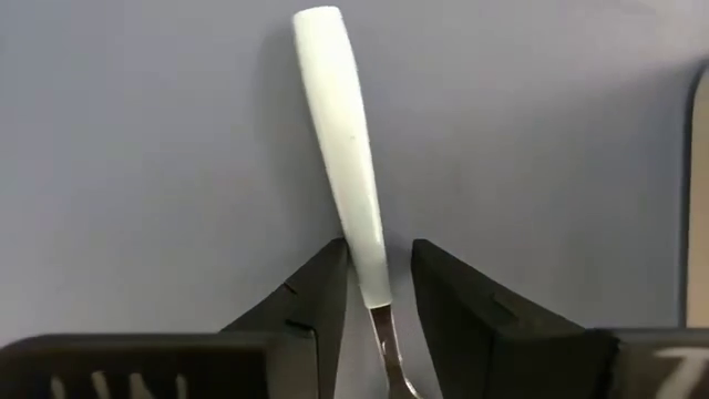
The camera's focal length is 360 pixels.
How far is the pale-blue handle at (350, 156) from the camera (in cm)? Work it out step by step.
Physical size ≈ 1.2 cm
Edge pixels: (324, 162), (370, 152)
Size in pixels = sqrt((370 - 324)^2 + (162 - 152)^2) = 47 px
Distance from the camera = focal length * physical size / size in pixels = 360 * 1.2 / 47 = 9.2 cm
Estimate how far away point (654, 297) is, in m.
0.113
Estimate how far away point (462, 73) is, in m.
0.107
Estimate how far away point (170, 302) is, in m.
0.099
